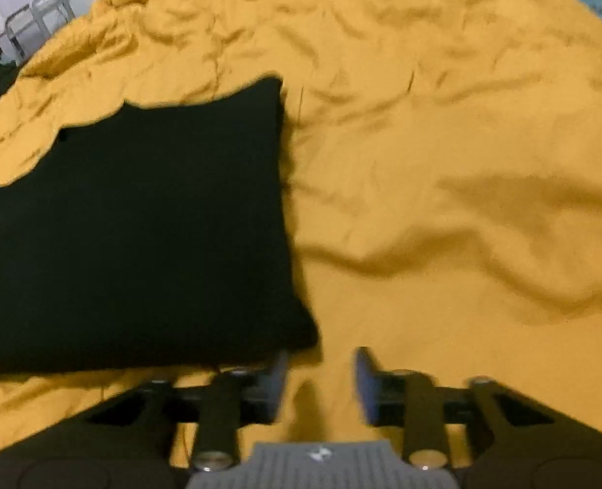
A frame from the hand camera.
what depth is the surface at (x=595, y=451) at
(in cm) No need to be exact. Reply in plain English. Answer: Measured from the camera, the surface at (x=595, y=451) is 4 centimeters away.
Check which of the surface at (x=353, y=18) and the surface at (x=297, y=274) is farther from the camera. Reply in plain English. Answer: Between the surface at (x=353, y=18) and the surface at (x=297, y=274), the greater distance from the camera belongs to the surface at (x=353, y=18).
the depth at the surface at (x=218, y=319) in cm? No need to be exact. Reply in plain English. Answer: In camera coordinates, the surface at (x=218, y=319) has a depth of 20 centimeters.
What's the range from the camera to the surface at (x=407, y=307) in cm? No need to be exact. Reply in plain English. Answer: From the viewpoint of this photo, the surface at (x=407, y=307) is 20 centimeters away.
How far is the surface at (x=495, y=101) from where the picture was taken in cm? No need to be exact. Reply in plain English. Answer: The surface at (x=495, y=101) appears at a camera distance of 23 centimeters.
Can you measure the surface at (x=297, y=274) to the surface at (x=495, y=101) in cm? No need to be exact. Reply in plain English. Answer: The distance of the surface at (x=297, y=274) from the surface at (x=495, y=101) is about 19 centimeters.
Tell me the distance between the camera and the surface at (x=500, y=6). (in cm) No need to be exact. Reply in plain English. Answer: The depth of the surface at (x=500, y=6) is 31 centimeters.
